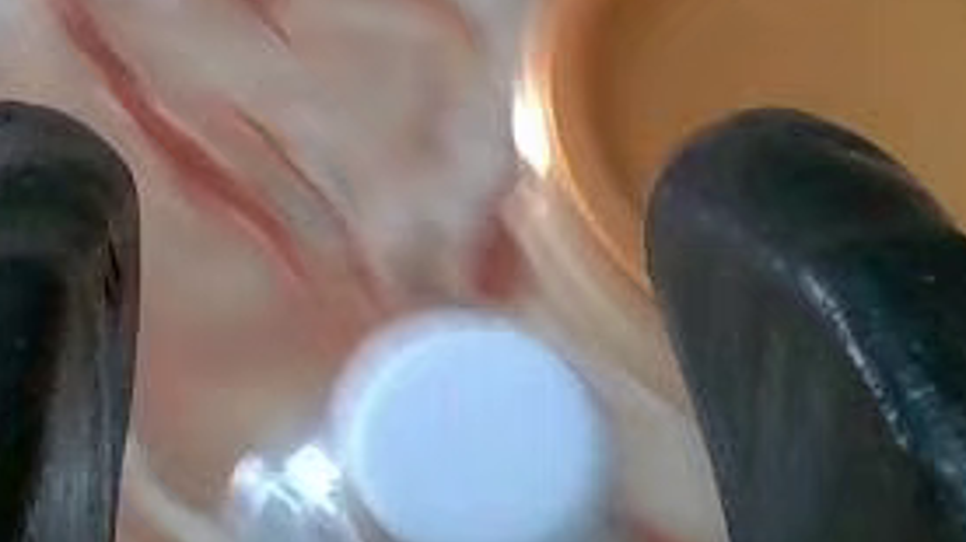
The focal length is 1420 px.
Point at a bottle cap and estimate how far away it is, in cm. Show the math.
Pixel: (470, 442)
Edge pixels: (361, 354), (585, 533)
Size in the image = √((585 - 361)² + (533 - 354)²) = 287 px
True size ≈ 2.7 cm
Depth = focal length · true size / size in the image = 1420 · 2.7 / 287 = 13.4 cm
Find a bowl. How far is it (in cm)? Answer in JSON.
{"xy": [848, 71], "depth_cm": 28.3}
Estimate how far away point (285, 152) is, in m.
0.320
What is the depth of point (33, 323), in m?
0.069
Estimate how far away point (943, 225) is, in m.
0.079
